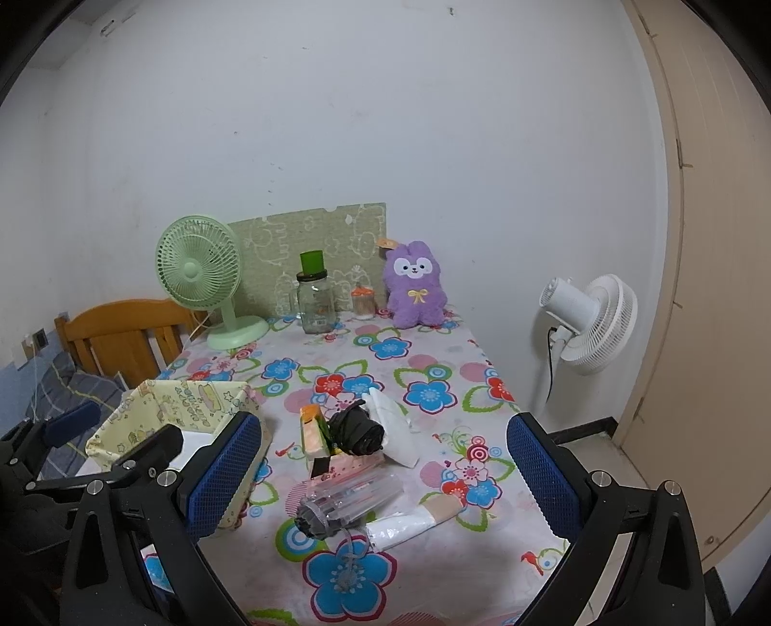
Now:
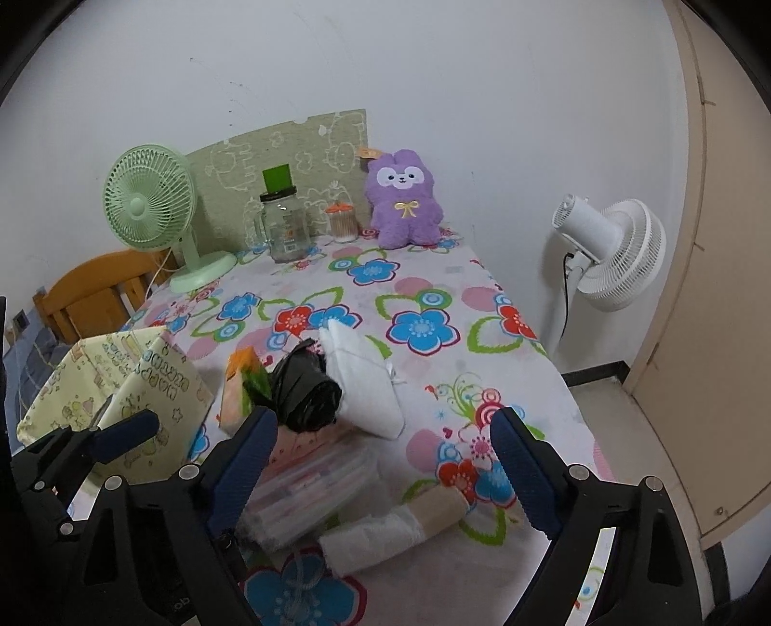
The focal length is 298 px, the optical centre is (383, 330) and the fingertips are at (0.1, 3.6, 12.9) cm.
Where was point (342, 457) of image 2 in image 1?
[381, 475]
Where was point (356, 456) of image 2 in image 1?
[389, 475]
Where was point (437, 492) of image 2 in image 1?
[443, 498]
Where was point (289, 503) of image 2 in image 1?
[350, 499]
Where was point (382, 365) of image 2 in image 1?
[405, 419]
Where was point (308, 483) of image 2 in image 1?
[362, 488]
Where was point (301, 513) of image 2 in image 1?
[357, 505]
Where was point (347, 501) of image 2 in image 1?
[384, 502]
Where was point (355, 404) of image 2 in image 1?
[390, 442]
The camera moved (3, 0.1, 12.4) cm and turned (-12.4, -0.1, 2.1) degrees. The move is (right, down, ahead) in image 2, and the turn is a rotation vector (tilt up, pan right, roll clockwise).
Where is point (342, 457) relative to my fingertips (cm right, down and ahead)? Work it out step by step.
Match in image 1: (381, 475)
Lens distortion: too large to triangulate
Depth by eye ≈ 18.9 cm
Right of the camera ≈ -2.7 cm
Down from the camera ≈ 8.7 cm
Offset = (right, down, depth) - fingertips = (-2.7, 8.7, 18.9) - (0.1, 3.6, 12.9) = (-2.8, 5.1, 6.0) cm
If I closed now, would that point be between the fingertips? no
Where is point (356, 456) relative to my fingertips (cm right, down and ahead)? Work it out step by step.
Match in image 1: (389, 475)
Lens distortion: too large to triangulate
Depth by eye ≈ 19.5 cm
Right of the camera ≈ -1.9 cm
Down from the camera ≈ 8.9 cm
Offset = (right, down, depth) - fingertips = (-1.9, 8.9, 19.5) - (0.1, 3.6, 12.9) = (-2.0, 5.3, 6.6) cm
If I closed now, would that point be between the fingertips? no
